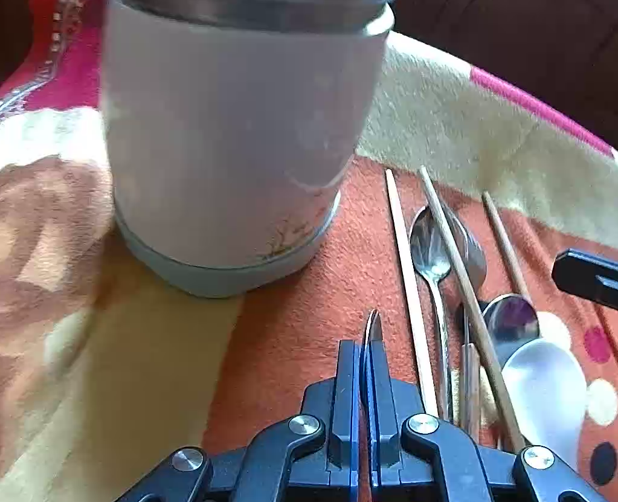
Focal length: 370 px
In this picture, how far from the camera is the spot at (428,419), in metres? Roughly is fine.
Around 0.08 metres.
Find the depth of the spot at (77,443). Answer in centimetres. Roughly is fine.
Around 11 centimetres.
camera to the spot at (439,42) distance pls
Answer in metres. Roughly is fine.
Around 0.78 metres.
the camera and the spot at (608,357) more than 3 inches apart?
Yes.
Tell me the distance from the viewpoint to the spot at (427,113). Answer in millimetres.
Around 224 millimetres.
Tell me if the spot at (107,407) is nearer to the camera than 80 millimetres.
No.
